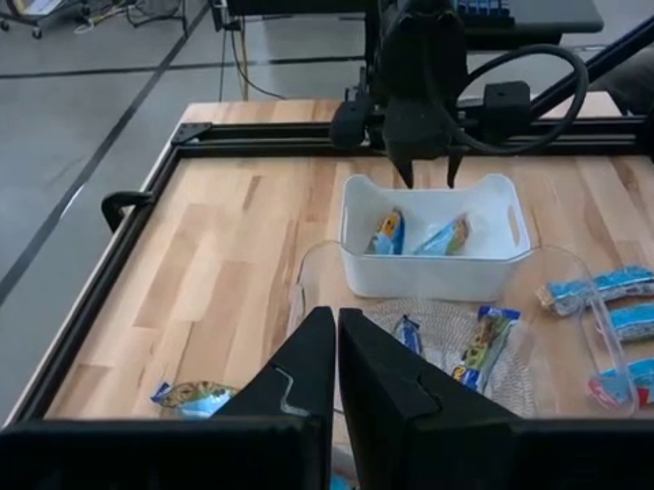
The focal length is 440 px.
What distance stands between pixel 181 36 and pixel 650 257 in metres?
3.588

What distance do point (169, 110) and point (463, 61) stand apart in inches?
101.48

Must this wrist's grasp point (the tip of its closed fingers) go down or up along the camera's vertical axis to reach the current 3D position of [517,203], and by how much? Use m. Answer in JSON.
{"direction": "up", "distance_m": 0.066}

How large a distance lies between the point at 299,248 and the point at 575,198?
37.9 cm

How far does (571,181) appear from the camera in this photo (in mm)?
641

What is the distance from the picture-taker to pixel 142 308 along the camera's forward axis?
20.99 inches

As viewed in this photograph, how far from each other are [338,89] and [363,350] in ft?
8.829

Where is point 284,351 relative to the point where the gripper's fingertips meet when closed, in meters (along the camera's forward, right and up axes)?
(-0.030, -0.010, 0.001)

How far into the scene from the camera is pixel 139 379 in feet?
1.534

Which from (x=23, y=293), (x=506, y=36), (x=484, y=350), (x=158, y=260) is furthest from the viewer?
(x=23, y=293)

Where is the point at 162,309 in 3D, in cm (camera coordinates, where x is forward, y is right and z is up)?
(53.0, -20.3, -8.0)

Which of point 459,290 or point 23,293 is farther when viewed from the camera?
point 23,293

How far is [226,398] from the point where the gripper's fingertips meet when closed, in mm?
355

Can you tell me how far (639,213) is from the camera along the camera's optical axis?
591mm

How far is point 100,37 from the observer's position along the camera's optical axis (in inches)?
136.88

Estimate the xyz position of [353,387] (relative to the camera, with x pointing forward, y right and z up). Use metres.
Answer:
(0.084, 0.005, -0.027)

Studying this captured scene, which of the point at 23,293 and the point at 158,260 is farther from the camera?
the point at 23,293

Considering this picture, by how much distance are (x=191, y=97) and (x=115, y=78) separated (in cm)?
71.5

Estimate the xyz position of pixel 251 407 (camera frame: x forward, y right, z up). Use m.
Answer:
(0.059, -0.010, -0.022)

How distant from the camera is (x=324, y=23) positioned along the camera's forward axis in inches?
129.86

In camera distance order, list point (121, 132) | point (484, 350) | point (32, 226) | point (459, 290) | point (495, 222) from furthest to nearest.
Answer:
point (121, 132) > point (32, 226) > point (495, 222) > point (459, 290) > point (484, 350)

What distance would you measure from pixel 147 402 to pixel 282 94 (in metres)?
2.406

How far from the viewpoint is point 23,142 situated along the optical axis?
248.3 centimetres

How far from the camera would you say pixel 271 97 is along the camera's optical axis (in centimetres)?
260.7

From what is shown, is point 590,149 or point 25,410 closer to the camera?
point 25,410

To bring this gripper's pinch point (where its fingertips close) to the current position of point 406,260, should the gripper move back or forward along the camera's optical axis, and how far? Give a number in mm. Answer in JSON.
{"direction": "forward", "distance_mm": 354}

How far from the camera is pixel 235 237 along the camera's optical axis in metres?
0.609
